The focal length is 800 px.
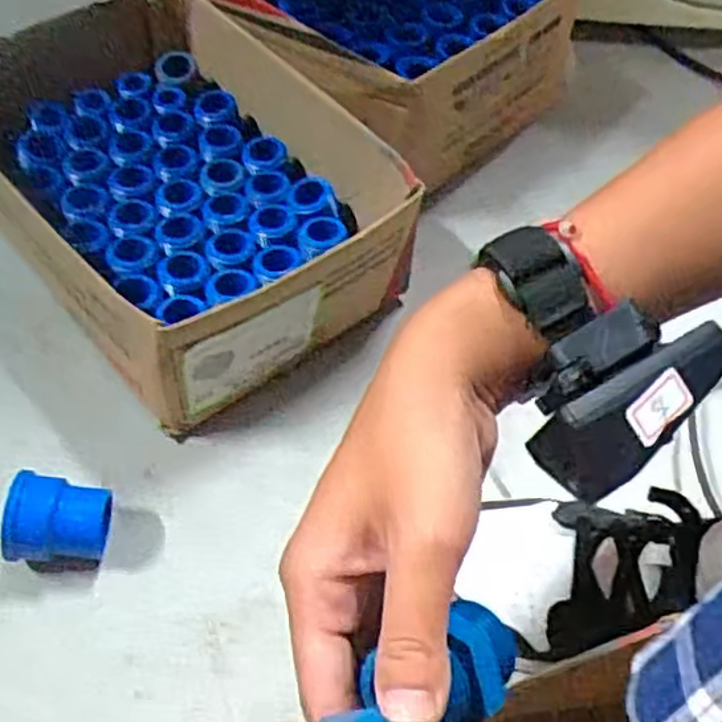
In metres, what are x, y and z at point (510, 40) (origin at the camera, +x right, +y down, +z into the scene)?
(0.108, -0.231, 0.585)

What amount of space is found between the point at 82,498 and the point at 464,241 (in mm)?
354

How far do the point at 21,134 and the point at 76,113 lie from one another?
0.04 meters

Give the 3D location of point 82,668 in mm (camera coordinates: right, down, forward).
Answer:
(-145, 160, 415)

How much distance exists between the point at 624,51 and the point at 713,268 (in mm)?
549

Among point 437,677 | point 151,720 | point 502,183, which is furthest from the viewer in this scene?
point 502,183

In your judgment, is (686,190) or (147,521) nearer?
(686,190)

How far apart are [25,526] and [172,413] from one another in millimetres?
102

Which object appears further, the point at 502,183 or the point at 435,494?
the point at 502,183

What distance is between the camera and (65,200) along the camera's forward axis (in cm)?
53.3

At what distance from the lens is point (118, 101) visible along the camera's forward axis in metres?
0.60

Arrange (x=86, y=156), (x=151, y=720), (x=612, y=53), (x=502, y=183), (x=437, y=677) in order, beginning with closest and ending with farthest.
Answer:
(x=437, y=677)
(x=151, y=720)
(x=86, y=156)
(x=502, y=183)
(x=612, y=53)

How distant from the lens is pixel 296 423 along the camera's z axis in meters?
0.51

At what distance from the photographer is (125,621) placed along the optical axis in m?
0.43

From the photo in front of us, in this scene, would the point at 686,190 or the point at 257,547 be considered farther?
the point at 257,547

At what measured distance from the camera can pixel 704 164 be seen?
29.0cm

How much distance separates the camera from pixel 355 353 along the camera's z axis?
55.0cm

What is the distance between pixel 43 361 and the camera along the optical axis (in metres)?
0.53

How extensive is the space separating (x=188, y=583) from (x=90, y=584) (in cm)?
5.4

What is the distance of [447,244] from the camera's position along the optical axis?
2.079ft

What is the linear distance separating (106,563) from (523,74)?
1.522ft

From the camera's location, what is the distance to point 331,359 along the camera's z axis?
1.779 feet

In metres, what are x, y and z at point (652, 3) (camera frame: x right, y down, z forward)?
(0.256, -0.314, 0.712)
